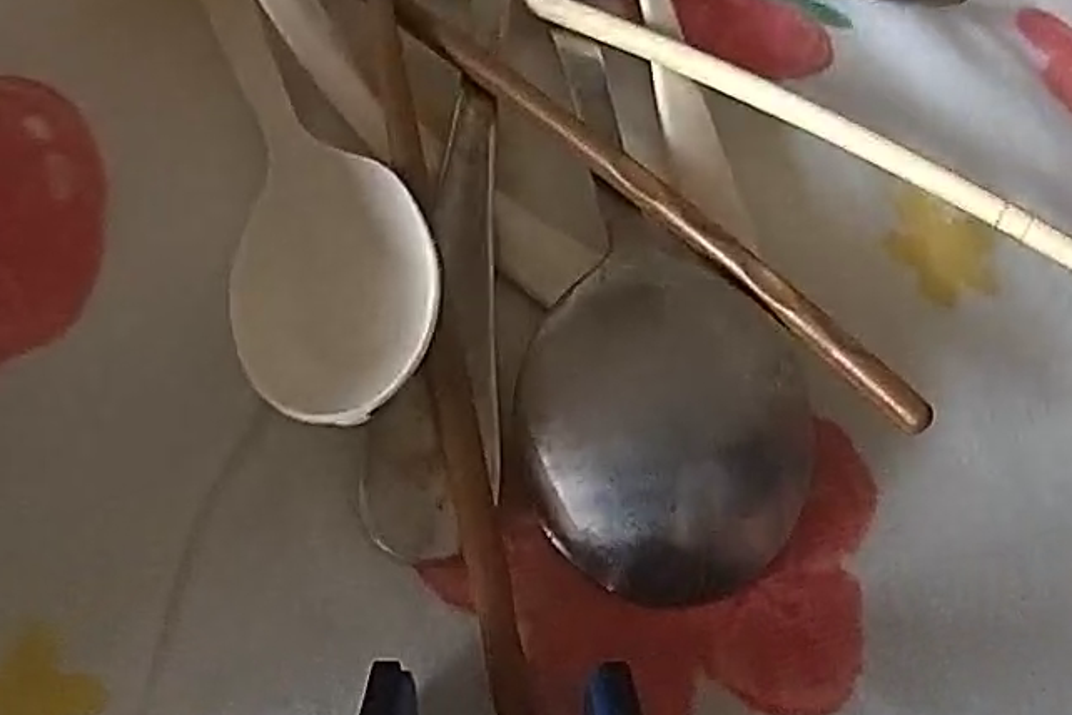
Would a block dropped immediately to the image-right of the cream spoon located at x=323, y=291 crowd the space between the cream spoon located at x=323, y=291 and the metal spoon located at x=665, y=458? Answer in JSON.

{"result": "yes"}

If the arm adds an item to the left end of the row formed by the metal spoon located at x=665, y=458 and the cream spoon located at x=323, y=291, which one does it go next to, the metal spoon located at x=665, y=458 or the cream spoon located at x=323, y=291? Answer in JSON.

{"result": "the cream spoon"}

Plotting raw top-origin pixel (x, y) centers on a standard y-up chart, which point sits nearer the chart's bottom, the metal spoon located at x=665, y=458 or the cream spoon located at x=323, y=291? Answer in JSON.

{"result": "the cream spoon"}

